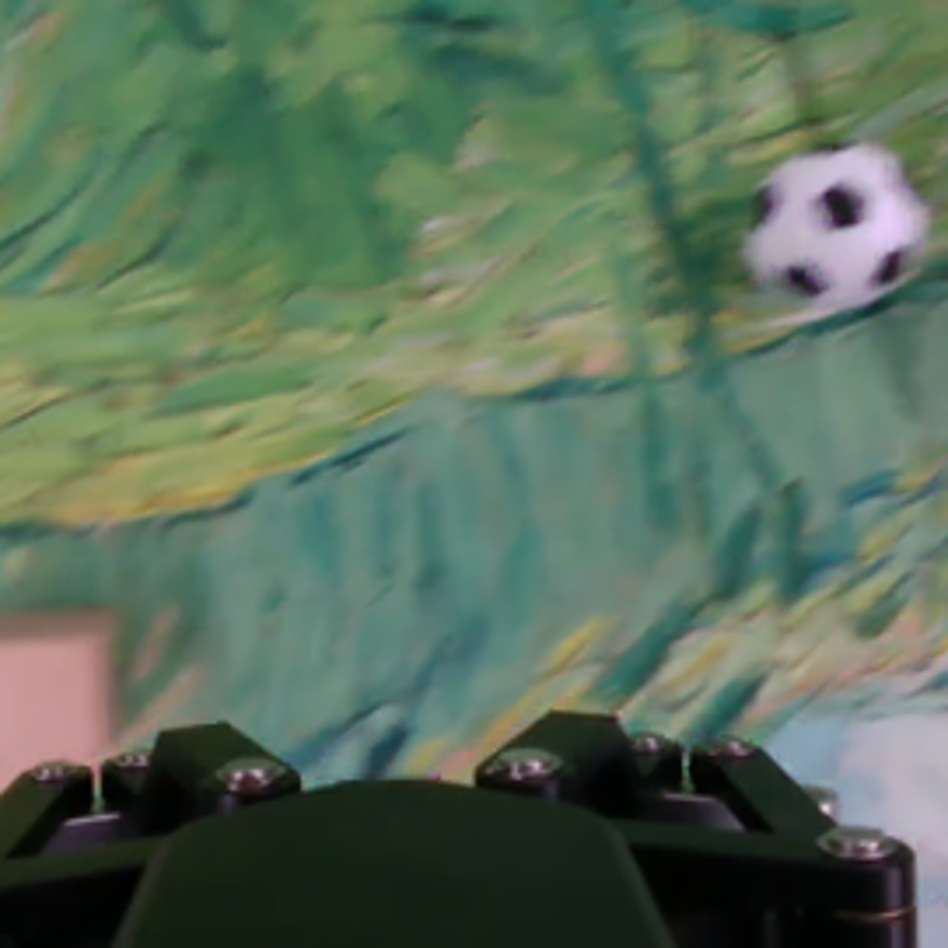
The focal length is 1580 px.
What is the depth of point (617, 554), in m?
0.360
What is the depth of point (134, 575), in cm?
35.4
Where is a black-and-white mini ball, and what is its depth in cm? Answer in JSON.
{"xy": [837, 232], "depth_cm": 32.6}
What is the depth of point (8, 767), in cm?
32.4
